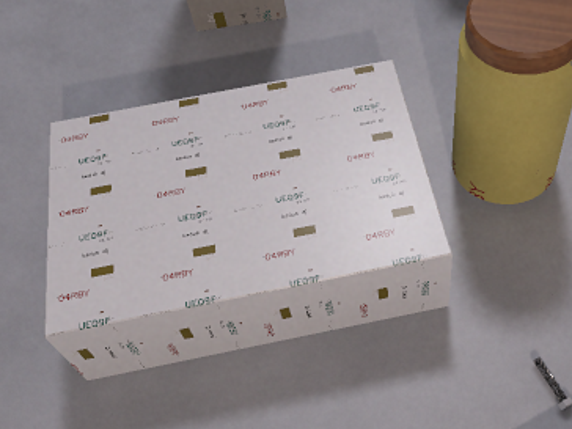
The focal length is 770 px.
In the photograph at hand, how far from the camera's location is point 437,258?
389 mm

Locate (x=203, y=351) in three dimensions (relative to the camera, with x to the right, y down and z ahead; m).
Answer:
(-0.046, 0.077, 0.435)

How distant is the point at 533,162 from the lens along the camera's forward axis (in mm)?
430

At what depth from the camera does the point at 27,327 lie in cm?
47.0

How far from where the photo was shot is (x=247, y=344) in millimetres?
437

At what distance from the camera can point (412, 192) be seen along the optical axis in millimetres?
413

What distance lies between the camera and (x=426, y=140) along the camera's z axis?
507 mm

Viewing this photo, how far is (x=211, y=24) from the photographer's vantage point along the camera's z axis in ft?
1.938

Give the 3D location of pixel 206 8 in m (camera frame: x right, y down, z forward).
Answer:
(-0.057, -0.150, 0.578)

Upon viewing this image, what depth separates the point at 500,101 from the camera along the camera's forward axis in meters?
0.392

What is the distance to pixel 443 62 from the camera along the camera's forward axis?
545 mm
